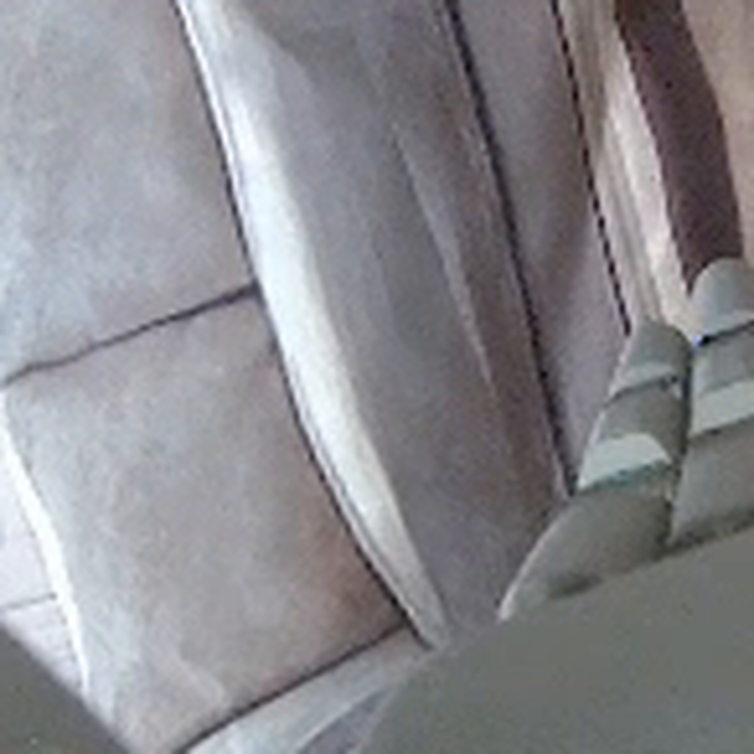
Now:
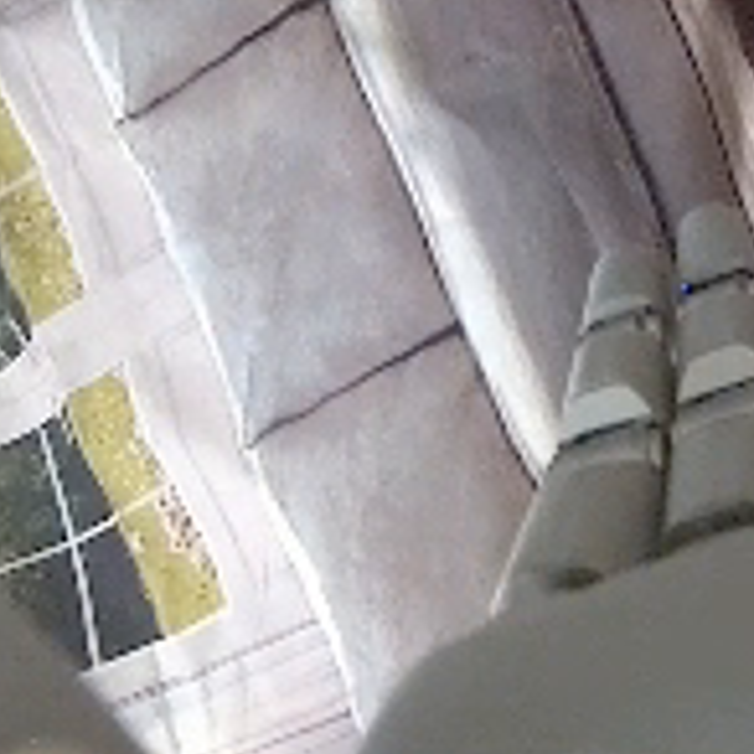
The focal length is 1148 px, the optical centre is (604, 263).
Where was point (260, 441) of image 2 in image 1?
[9, 385]
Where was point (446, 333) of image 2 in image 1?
[241, 294]
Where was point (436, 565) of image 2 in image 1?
[198, 556]
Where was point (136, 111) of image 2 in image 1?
out of view
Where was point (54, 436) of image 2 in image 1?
out of view
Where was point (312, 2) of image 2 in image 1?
out of view
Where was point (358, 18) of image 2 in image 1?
out of view
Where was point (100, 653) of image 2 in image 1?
out of view
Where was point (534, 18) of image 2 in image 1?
out of view
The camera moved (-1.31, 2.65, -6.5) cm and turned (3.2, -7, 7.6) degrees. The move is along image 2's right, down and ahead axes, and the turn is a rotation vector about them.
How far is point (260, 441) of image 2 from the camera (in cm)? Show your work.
Same point in image 1: (9, 385)
Lens distortion: small, but non-square pixels can throw off triangulation
Estimated depth ≈ 64.3 cm
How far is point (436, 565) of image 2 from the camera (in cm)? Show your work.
Same point in image 1: (198, 556)
Lens distortion: small, but non-square pixels can throw off triangulation
Estimated depth ≈ 60.5 cm
